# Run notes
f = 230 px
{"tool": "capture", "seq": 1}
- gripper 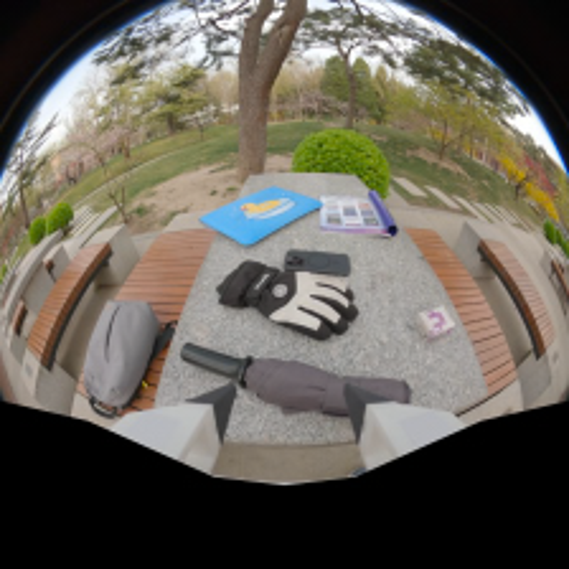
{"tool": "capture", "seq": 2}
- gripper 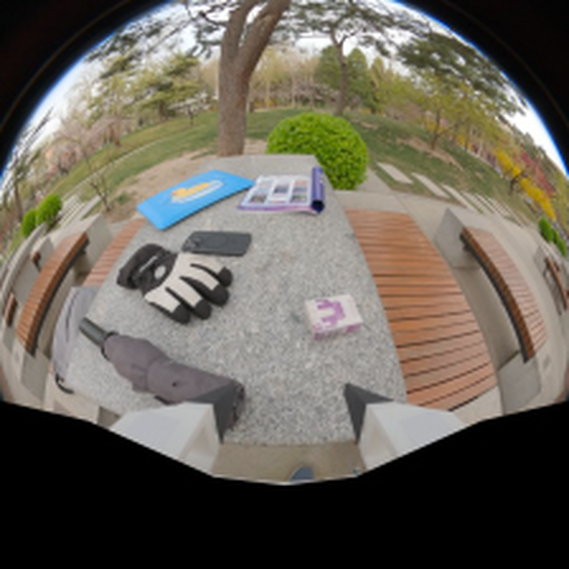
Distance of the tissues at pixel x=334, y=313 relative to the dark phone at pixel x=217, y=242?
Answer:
Close to 29.1 cm.
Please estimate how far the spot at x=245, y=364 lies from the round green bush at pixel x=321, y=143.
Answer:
It comes to 186.5 cm.
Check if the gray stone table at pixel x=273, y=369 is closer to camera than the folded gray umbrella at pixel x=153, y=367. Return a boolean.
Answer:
false
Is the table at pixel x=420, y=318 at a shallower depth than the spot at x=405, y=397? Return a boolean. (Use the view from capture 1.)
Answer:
false
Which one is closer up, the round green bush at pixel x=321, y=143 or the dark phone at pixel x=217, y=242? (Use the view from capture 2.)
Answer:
The dark phone, it seems.
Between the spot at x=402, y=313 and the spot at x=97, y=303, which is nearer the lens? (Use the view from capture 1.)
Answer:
The spot at x=402, y=313 sits closer.
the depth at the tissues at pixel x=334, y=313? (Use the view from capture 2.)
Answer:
It's 30.9 cm away.
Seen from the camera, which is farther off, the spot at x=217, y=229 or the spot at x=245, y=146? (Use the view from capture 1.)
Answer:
The spot at x=245, y=146, I'd say.
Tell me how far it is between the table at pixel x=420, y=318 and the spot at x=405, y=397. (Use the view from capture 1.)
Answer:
Roughly 18.3 cm in a straight line.
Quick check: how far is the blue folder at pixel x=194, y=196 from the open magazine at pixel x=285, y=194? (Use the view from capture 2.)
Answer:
approx 27.5 cm
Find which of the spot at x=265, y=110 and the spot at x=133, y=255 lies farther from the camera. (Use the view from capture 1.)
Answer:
The spot at x=265, y=110 is more distant.
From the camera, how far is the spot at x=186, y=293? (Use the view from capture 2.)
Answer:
I'd say 32.2 cm.
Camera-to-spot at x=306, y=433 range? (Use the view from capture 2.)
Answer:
The spot at x=306, y=433 sits about 22.1 cm away.
